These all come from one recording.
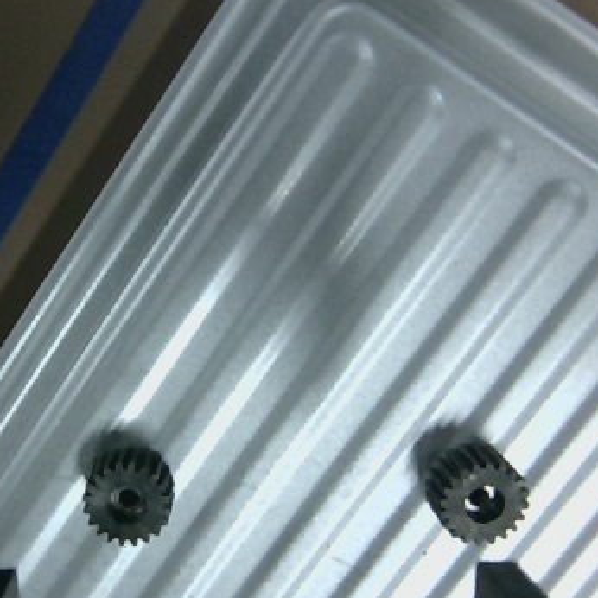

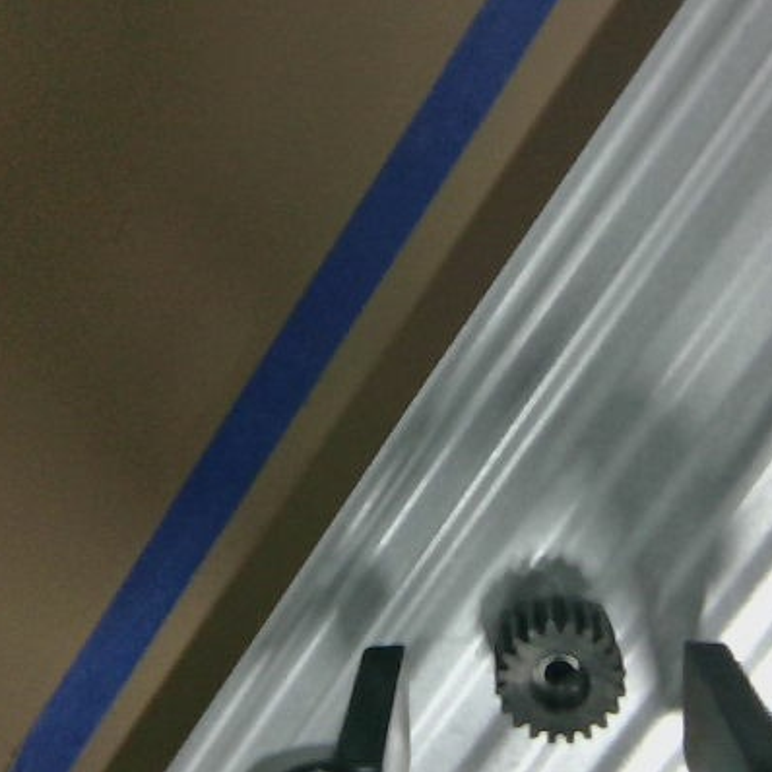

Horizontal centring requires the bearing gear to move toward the left.
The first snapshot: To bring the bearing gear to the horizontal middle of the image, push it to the right.
